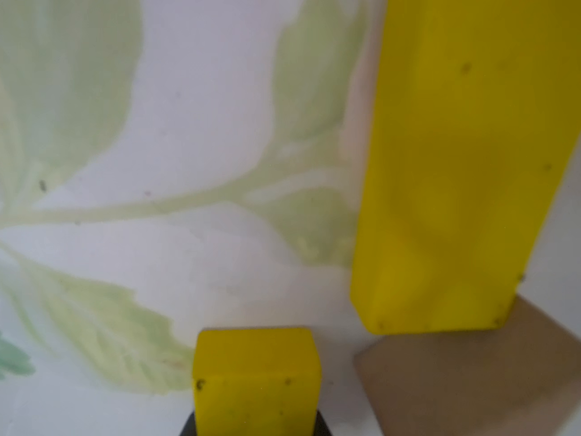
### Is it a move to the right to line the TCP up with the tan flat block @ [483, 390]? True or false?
True

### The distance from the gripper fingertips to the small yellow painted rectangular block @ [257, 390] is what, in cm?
About 3.1 cm

